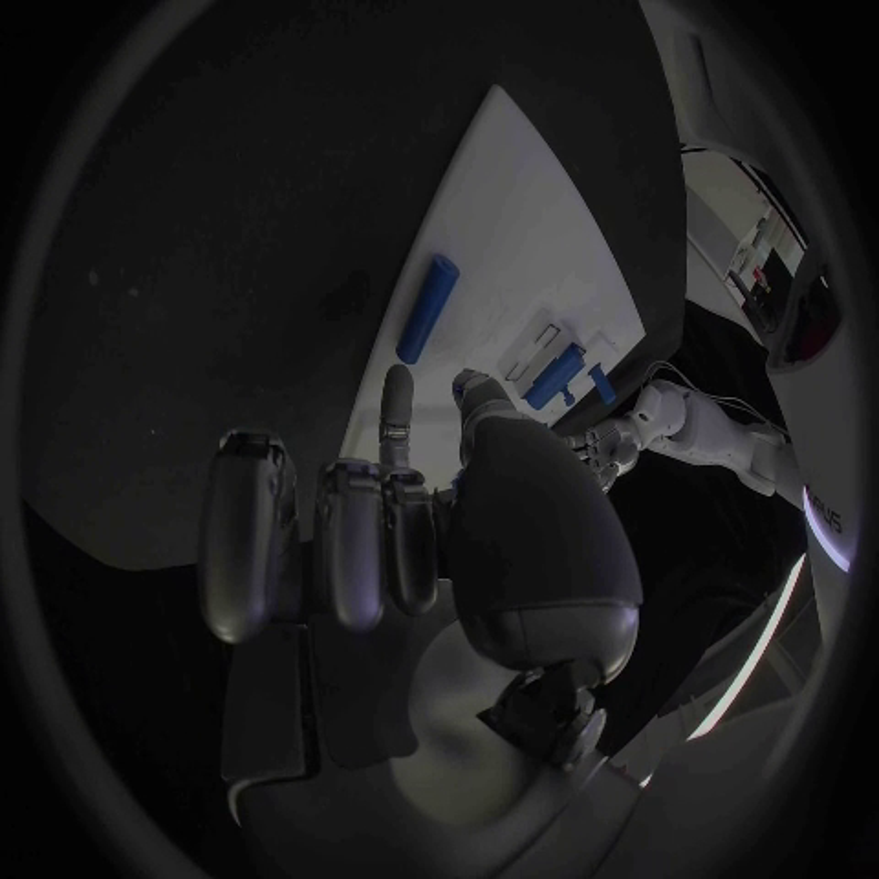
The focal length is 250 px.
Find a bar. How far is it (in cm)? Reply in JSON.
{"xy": [431, 306], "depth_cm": 11.9}
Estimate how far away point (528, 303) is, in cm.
16.2
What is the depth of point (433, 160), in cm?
8.1
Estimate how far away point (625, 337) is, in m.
0.272
